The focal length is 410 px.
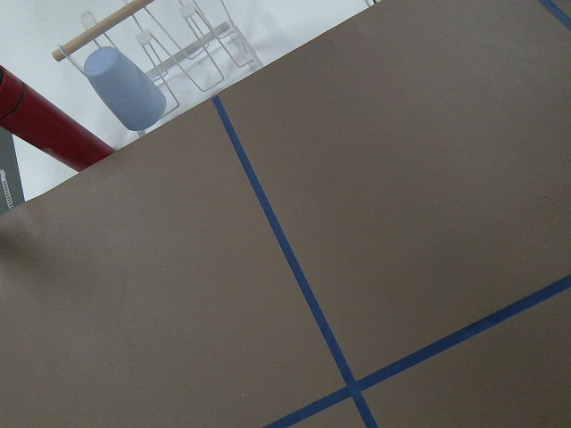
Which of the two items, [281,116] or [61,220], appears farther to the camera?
[61,220]

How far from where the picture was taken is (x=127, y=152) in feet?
1.887

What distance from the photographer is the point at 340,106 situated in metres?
0.512

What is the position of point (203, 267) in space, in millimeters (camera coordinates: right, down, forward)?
(-98, 60, 494)

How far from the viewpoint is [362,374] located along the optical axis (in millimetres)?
412

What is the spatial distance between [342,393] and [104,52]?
1.758 ft

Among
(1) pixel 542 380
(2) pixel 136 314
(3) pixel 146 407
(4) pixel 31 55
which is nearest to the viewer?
(1) pixel 542 380

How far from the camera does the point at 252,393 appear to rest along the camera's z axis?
1.424 feet

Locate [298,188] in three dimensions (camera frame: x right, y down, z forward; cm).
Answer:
(1.5, -3.3, 49.3)

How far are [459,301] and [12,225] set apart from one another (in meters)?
0.591

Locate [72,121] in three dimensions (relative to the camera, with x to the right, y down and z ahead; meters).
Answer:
(-0.314, -0.140, 0.611)

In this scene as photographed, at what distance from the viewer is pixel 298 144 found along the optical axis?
0.511m

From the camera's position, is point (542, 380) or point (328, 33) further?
point (328, 33)

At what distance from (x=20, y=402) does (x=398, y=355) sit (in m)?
0.450

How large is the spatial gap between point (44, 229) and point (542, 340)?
1.991 ft

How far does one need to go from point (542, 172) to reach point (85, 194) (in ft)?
1.839

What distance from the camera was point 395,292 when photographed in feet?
1.406

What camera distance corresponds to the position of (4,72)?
20.22 inches

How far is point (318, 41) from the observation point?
1.805ft

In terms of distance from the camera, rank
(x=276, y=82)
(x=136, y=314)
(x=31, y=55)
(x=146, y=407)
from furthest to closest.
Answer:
(x=31, y=55), (x=276, y=82), (x=136, y=314), (x=146, y=407)

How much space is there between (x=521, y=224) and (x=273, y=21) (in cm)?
51.7

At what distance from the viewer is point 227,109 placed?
1.817 feet
